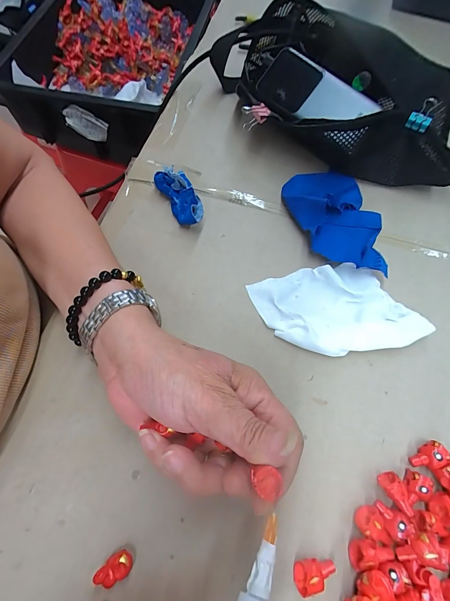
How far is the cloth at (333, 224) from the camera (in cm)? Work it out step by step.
Edges: (323, 172), (385, 277)
True span ≈ 11.6 cm
Span in the image = √((385 - 323)² + (277 - 172)²) = 122 px
Focal length ≈ 300 px
Distance = focal length × true span / span in the image = 300 × 11.6 / 122 = 28.5 cm
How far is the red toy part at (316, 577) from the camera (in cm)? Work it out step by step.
Edges: (292, 571), (335, 571)
True span ≈ 2.6 cm
Span in the image = 335 - 292 = 43 px
Distance = focal length × true span / span in the image = 300 × 2.6 / 43 = 18.1 cm
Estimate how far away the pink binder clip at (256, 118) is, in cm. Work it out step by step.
Edges: (241, 111), (270, 111)
True span ≈ 2.9 cm
Span in the image = 270 - 241 = 29 px
Distance = focal length × true span / span in the image = 300 × 2.9 / 29 = 30.0 cm
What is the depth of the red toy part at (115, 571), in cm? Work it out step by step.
Edges: (127, 549), (95, 585)
True span ≈ 2.9 cm
Span in the image = √((127 - 95)² + (585 - 549)²) = 48 px
Distance = focal length × true span / span in the image = 300 × 2.9 / 48 = 18.1 cm
